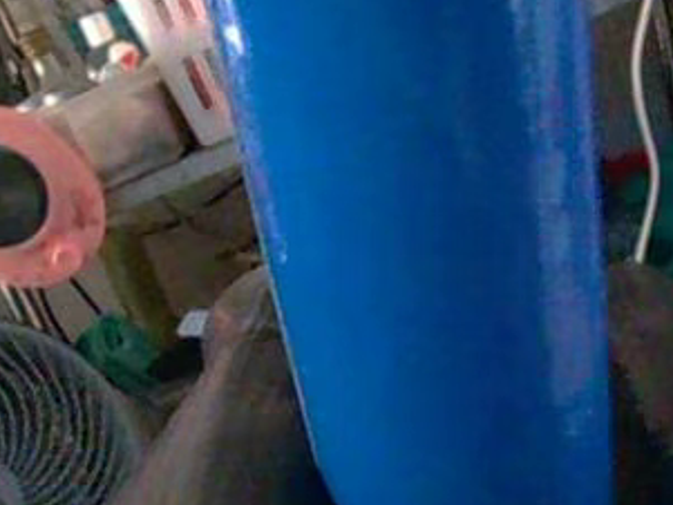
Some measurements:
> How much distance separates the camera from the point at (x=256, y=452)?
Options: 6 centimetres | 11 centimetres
6 centimetres
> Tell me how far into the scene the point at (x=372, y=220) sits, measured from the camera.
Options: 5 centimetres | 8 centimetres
5 centimetres
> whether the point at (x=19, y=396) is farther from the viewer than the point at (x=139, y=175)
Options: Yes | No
No
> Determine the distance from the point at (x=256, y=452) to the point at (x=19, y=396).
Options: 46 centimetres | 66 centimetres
66 centimetres
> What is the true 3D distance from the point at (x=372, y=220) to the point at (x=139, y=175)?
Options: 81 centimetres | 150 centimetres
81 centimetres
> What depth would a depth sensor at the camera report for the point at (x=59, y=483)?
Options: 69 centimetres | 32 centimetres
69 centimetres
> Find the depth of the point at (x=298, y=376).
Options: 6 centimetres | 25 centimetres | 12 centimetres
6 centimetres
